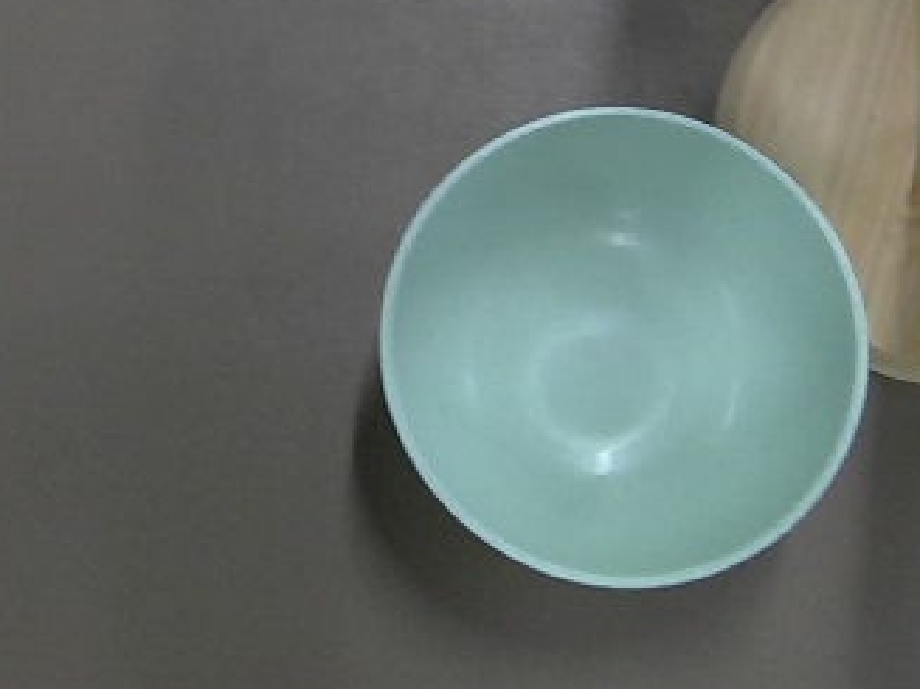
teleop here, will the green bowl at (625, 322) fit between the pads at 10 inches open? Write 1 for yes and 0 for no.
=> 1
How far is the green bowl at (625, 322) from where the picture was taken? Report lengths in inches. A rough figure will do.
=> 16
